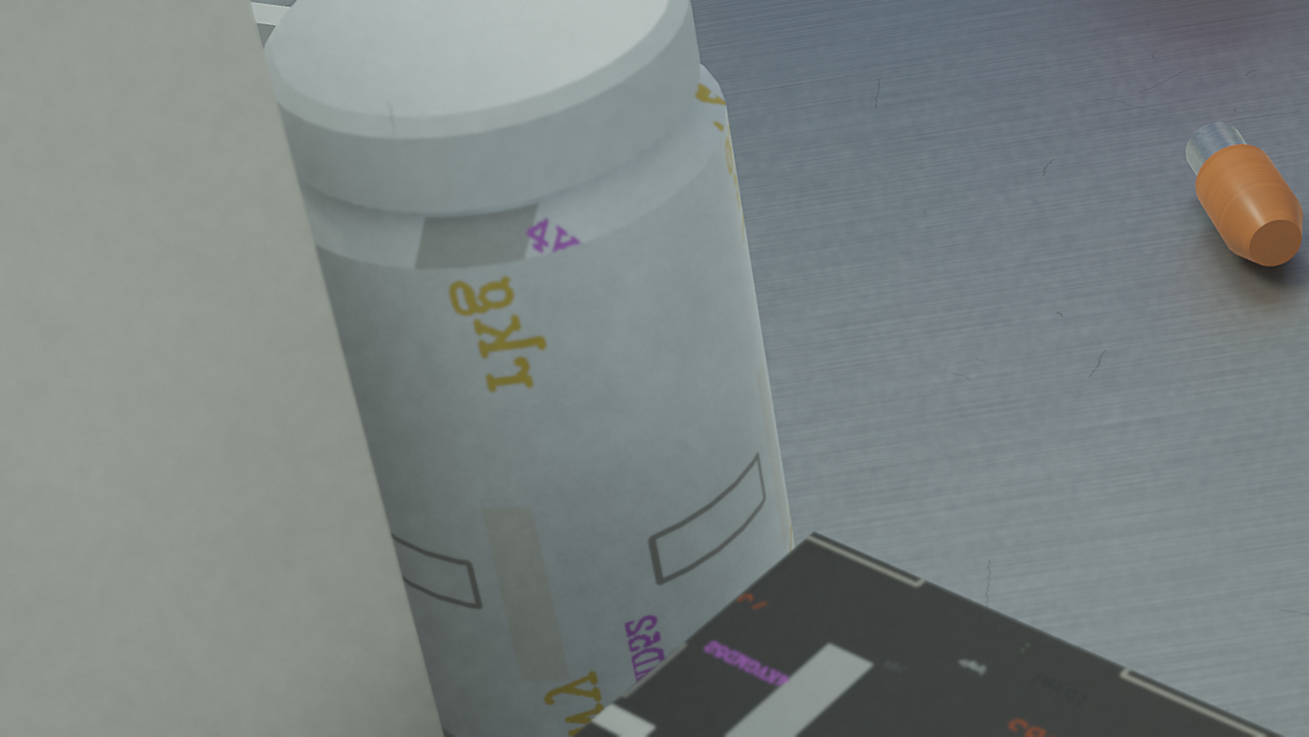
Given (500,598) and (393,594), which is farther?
(500,598)

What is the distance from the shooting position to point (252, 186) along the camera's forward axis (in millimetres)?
310

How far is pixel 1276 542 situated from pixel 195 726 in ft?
0.622

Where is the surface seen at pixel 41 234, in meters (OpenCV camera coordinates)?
(-0.066, -0.015, 0.300)

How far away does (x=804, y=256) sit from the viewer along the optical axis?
536 millimetres

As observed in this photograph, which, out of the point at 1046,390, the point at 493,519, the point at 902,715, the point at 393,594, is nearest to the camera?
the point at 902,715

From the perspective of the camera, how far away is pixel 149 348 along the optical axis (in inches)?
12.32

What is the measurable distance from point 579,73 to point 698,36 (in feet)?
0.880

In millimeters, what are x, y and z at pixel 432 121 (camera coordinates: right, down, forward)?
(-28, -31, 346)

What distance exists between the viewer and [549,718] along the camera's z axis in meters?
0.399

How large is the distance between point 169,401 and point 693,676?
0.230ft

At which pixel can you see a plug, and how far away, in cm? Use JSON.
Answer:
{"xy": [1244, 195], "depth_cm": 50.4}

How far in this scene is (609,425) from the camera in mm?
371

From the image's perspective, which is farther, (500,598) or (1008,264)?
(1008,264)

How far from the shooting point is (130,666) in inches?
13.07

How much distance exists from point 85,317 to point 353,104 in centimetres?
5.8

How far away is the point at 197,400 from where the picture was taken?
31.9cm

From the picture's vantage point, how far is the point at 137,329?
1.021 ft
